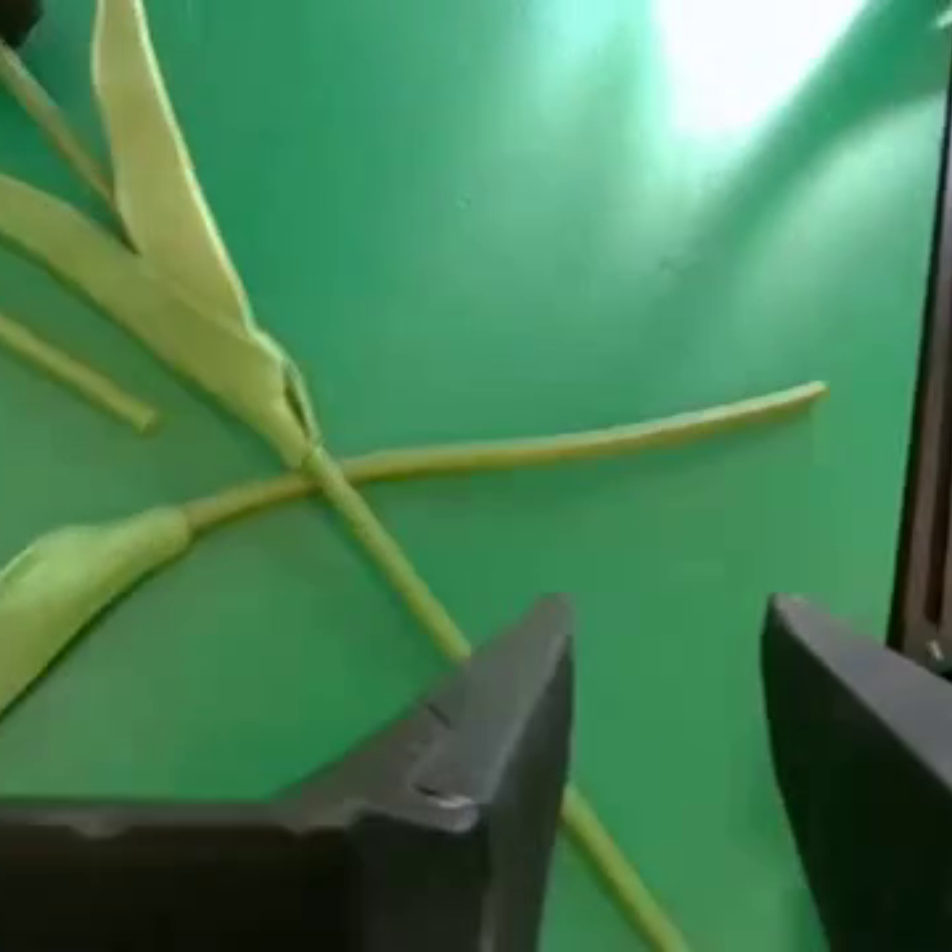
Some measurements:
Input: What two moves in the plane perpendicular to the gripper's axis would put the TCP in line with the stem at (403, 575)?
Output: left by 42 mm / down by 20 mm
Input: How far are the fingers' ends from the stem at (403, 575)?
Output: 75 mm
